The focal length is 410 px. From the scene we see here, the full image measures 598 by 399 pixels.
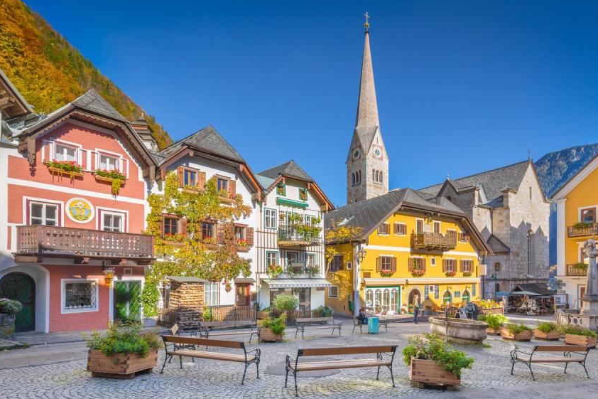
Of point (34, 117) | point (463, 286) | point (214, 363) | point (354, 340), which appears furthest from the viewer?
point (463, 286)

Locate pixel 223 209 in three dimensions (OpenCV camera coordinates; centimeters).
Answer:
(-455, 61, 2517)

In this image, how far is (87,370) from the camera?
33.8 feet

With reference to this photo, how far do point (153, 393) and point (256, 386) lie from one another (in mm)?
2247

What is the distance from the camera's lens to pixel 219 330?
20.2 m

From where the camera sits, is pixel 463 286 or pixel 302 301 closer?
pixel 302 301

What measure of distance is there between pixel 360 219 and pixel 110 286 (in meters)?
19.6

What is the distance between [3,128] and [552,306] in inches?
1704

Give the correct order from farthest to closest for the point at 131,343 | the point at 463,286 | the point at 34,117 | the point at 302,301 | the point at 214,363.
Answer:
the point at 463,286, the point at 302,301, the point at 34,117, the point at 214,363, the point at 131,343

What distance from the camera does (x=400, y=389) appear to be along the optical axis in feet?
30.8

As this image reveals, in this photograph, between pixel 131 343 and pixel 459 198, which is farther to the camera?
pixel 459 198

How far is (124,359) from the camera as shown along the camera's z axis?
971 centimetres

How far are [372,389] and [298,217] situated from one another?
64.2 ft

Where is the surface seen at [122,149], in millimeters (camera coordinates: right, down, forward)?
(-9220, -2591, 22058)

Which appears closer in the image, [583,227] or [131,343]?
[131,343]

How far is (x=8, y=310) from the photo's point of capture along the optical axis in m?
16.5

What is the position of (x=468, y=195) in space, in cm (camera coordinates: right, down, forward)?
(2019, -50, 4883)

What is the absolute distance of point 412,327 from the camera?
922 inches

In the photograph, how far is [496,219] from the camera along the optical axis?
48.6m

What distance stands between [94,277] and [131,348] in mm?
11951

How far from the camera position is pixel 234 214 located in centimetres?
2596

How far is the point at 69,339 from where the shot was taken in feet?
55.6

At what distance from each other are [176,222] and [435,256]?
22.1 meters
